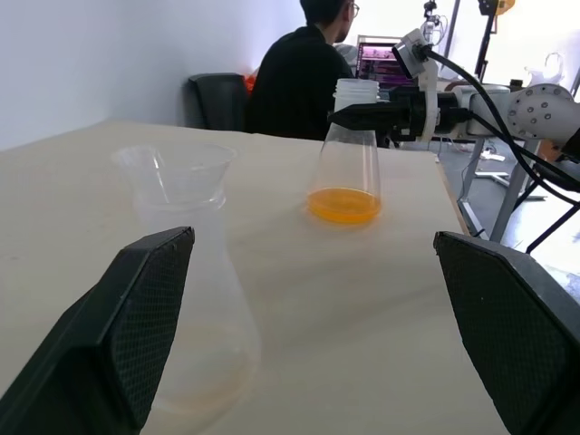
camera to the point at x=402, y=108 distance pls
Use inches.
14 in
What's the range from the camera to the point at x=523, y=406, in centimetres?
6 cm
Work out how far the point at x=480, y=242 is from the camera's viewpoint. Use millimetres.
86 mm
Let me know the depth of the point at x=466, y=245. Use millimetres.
86 mm
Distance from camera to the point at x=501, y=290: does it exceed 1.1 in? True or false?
True
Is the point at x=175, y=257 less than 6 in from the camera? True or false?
True
